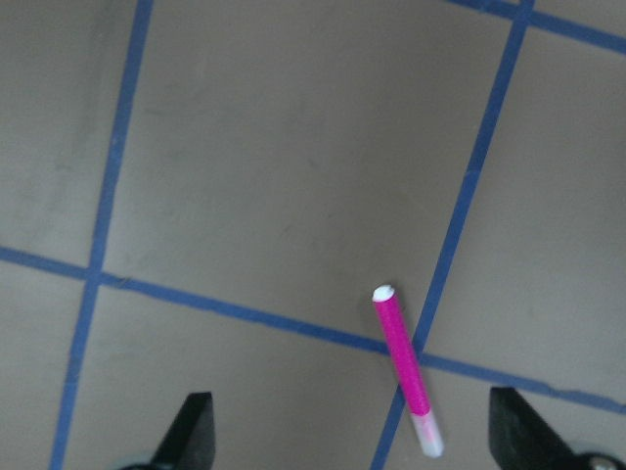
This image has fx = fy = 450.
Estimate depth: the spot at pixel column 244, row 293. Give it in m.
Somewhere near 0.323 meters.
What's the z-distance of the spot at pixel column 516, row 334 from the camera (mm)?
Somewhere near 330 millimeters.
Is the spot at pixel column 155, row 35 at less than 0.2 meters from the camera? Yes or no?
no
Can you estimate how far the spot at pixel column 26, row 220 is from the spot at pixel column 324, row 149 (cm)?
Approximately 21.1 centimeters.
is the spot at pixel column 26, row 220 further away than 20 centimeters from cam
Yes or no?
yes
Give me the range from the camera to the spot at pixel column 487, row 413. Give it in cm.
Approximately 34.2 centimeters.
